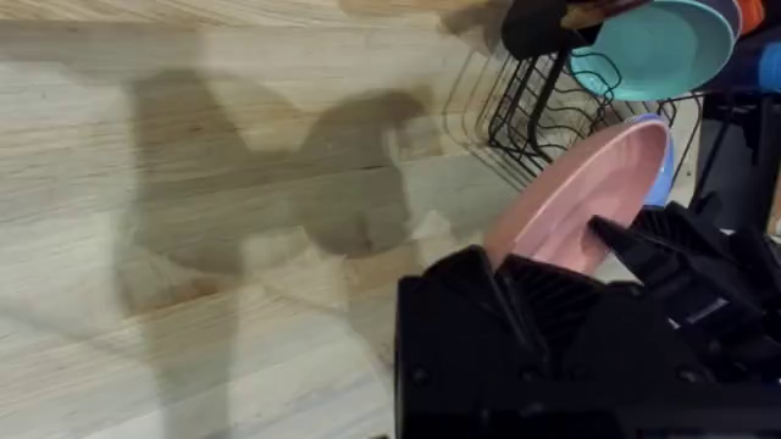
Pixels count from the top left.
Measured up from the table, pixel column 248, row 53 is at 0.0 cm.
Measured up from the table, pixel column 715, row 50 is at 14.6 cm.
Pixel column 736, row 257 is 29.4 cm above the table.
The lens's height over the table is 40.7 cm.
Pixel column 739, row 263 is 29.8 cm above the table.
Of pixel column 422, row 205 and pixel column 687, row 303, pixel column 422, row 205 is lower.
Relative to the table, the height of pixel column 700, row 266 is 29.3 cm.
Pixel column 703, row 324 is 29.6 cm above the table.
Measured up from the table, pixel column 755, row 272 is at 30.7 cm.
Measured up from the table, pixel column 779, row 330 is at 32.7 cm.
